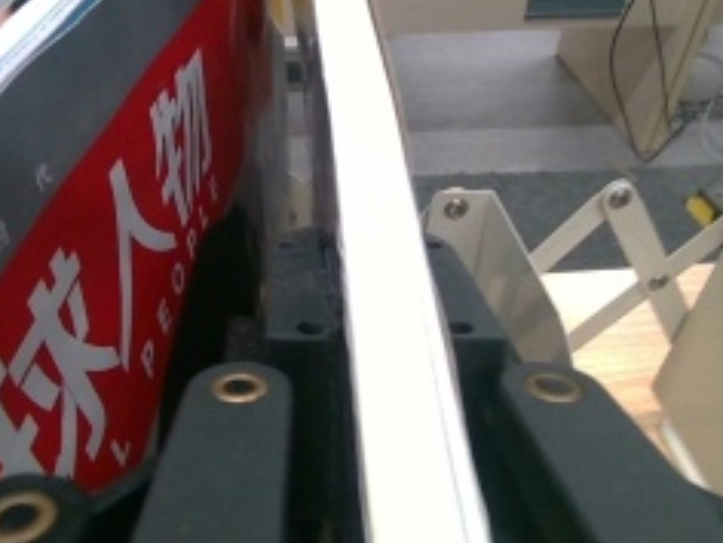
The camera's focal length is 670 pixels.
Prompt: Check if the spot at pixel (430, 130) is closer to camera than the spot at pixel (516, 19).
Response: No.

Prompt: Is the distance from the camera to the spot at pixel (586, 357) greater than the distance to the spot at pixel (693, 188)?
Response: No.

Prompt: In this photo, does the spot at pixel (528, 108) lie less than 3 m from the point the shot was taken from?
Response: Yes.

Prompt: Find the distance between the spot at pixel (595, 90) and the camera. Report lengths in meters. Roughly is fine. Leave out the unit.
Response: 1.9

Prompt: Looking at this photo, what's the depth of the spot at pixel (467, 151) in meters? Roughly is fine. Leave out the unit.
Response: 1.7

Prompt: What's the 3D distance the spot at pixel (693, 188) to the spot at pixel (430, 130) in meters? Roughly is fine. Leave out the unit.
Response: 0.6

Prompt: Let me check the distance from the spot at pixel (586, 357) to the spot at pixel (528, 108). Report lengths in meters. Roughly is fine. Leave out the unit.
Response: 1.6

